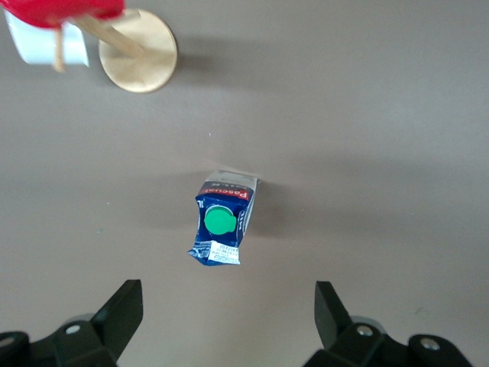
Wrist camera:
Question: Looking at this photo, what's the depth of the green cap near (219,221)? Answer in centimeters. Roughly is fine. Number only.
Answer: 33

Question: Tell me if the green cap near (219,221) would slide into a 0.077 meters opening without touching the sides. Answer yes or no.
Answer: Yes

